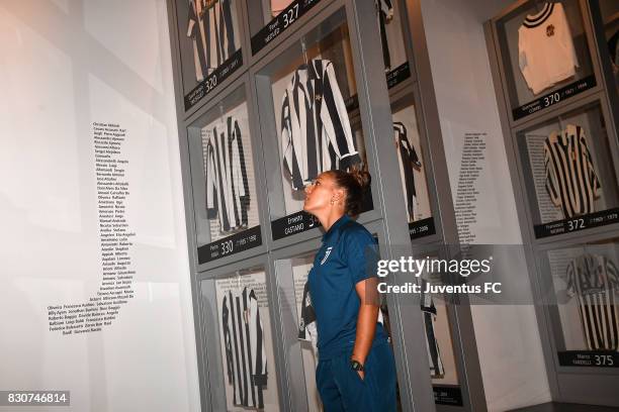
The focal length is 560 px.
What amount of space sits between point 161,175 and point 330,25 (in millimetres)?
1876

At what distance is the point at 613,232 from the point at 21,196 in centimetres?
404

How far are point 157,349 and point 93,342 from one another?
1.39 feet

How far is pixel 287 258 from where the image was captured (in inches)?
120

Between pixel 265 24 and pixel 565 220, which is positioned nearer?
pixel 265 24

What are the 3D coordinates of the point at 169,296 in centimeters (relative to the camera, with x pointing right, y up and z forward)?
(-98, -63, 392)

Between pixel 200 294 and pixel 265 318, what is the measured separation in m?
0.75

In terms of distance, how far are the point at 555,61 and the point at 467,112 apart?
0.83 metres

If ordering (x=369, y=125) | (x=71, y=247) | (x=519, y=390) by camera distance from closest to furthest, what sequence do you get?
(x=369, y=125) < (x=71, y=247) < (x=519, y=390)

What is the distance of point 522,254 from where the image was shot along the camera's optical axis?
4656 millimetres

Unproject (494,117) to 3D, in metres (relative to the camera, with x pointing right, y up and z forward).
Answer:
(1.61, 0.77, 4.88)

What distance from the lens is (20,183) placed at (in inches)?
138

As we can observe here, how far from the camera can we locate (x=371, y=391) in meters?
2.17

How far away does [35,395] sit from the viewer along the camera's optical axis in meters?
3.34

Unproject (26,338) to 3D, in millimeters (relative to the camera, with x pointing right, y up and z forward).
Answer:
(-1700, -800, 3371)

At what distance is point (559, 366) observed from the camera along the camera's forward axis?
4441 millimetres

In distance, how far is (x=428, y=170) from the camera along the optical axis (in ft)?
14.1

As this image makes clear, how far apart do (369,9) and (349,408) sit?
68.4 inches

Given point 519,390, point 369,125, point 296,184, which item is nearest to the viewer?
point 369,125

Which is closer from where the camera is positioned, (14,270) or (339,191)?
(339,191)

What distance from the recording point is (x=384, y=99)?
245 centimetres

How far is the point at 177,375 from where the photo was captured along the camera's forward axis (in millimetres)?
3836

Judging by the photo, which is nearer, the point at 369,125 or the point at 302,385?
the point at 369,125
